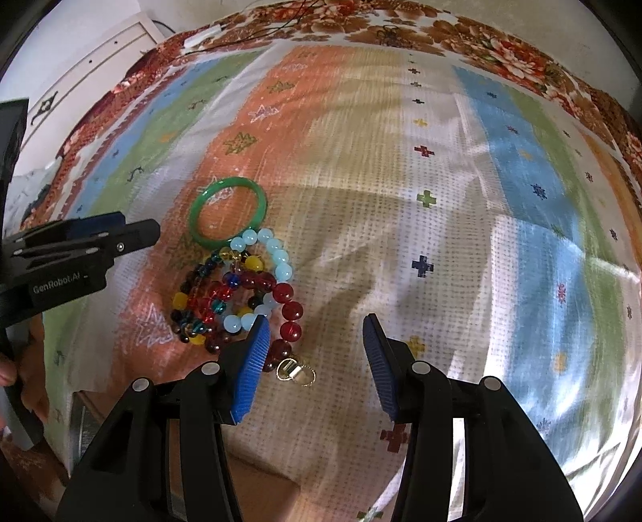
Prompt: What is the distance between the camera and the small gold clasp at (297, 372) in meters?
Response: 0.143

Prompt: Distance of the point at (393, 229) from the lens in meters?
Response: 0.174

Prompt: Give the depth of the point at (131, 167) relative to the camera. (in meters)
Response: 0.250

